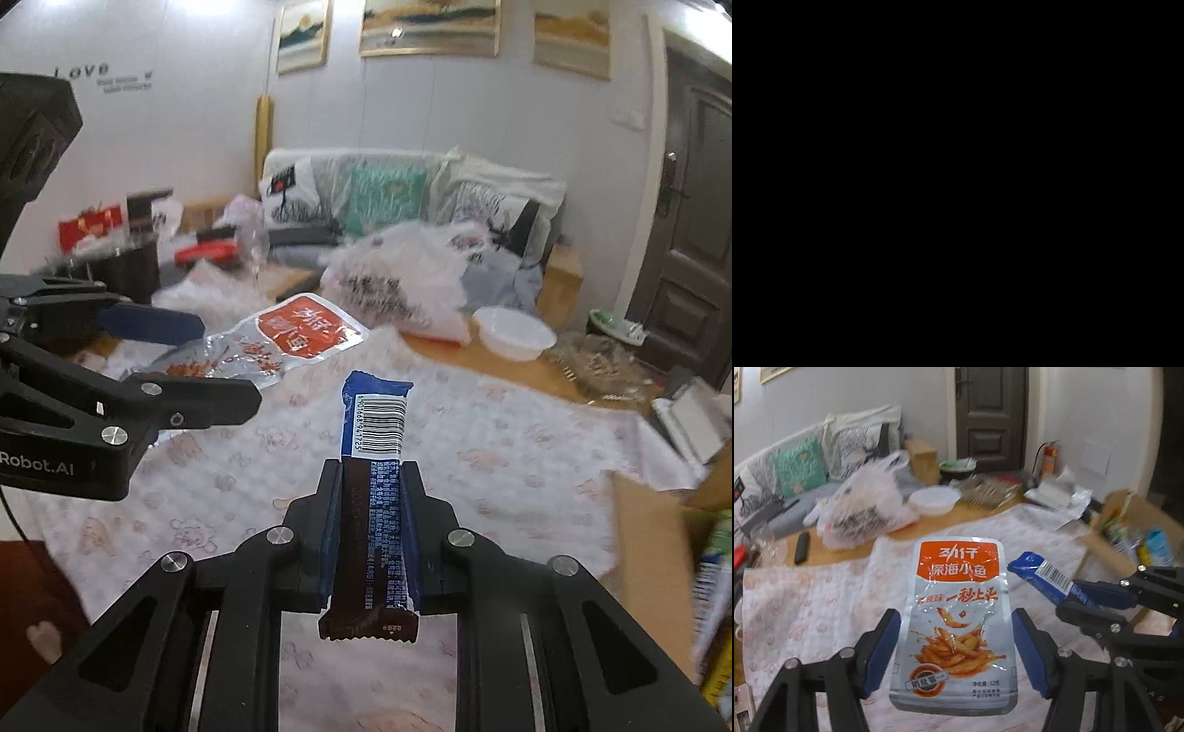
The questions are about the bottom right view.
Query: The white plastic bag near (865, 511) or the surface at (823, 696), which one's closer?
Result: the surface at (823, 696)
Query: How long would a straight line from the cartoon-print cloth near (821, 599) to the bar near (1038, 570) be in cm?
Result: 37 centimeters
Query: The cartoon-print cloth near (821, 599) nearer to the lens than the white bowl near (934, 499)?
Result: yes
